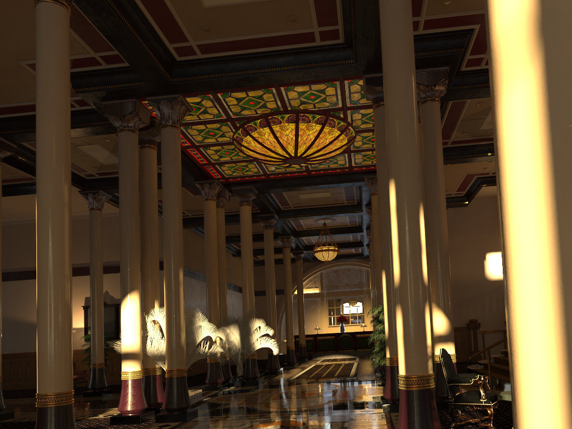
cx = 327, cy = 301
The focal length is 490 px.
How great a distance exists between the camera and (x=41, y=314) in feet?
17.3

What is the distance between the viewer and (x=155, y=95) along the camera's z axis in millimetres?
8800

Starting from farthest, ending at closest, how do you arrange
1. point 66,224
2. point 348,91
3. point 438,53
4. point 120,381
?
point 120,381 → point 348,91 → point 438,53 → point 66,224

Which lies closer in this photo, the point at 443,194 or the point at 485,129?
the point at 443,194

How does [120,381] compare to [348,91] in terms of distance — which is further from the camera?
[120,381]

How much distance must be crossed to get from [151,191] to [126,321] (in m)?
2.78

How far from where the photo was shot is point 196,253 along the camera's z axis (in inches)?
823

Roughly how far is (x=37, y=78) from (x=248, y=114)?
5.43 meters

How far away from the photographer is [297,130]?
1058 centimetres

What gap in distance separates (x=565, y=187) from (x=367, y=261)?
96.5 feet

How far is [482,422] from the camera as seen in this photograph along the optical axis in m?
6.92

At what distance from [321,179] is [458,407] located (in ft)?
32.4

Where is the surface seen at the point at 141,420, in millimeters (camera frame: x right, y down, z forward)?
(-3180, 2096, 8533)

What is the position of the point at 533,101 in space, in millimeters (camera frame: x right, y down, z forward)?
(407, -393, 958)

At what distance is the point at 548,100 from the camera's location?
935 millimetres

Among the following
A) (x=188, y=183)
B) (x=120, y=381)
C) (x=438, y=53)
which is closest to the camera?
(x=438, y=53)

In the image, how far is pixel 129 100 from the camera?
8859 millimetres

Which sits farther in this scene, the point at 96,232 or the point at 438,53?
the point at 96,232

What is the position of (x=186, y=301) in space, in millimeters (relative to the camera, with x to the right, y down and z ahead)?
(-5521, 36, 19515)

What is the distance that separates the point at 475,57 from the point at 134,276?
726cm

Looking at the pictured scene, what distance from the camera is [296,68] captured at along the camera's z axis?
8297mm

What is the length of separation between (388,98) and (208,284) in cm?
946

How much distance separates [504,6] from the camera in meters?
1.02
